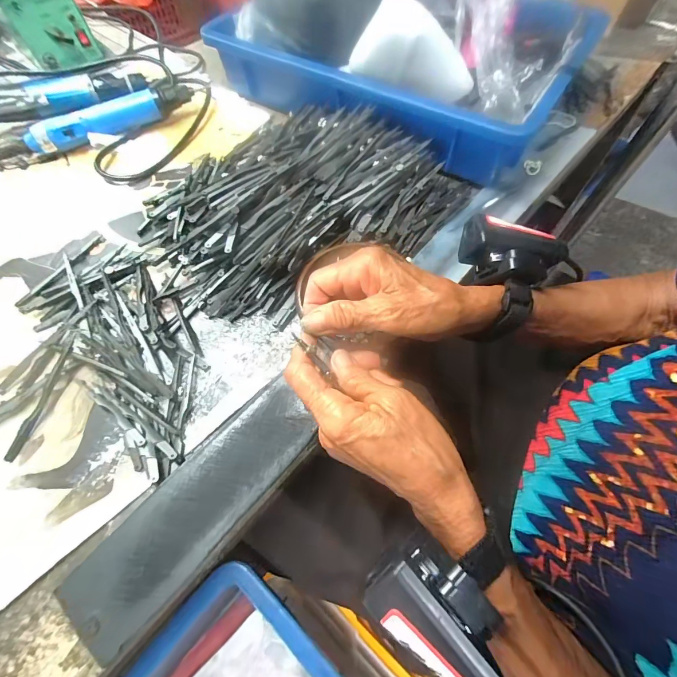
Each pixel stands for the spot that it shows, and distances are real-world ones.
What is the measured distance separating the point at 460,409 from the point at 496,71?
0.356 meters

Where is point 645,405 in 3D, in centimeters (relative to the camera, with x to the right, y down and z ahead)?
(18.7, 4.1, 21.4)

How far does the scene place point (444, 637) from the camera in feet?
0.535

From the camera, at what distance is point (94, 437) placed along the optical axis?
286 millimetres

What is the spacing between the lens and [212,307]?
0.335 meters

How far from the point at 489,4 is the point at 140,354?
18.28 inches

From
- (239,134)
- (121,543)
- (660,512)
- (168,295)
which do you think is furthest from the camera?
(239,134)

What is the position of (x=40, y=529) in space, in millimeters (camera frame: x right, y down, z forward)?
(-214, 137, 252)

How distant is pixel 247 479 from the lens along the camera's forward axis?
25.7 centimetres

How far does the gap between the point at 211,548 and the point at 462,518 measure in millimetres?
167

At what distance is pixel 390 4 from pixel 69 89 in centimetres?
42.2

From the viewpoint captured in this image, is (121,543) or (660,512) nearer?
(660,512)

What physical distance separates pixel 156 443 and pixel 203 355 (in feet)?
0.273

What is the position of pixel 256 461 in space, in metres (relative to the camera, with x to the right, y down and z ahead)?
(-0.061, 0.092, 0.263)

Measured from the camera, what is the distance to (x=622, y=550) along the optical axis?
20.6cm

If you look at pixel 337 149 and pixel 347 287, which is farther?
pixel 337 149

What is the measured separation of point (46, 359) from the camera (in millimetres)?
312

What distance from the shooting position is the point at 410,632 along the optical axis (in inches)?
6.50

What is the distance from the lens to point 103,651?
0.212 metres

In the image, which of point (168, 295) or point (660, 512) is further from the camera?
point (168, 295)

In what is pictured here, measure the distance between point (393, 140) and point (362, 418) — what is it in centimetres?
31.7

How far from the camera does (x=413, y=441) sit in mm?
185

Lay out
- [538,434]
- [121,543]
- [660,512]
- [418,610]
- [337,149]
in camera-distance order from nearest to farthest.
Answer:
1. [418,610]
2. [660,512]
3. [121,543]
4. [538,434]
5. [337,149]
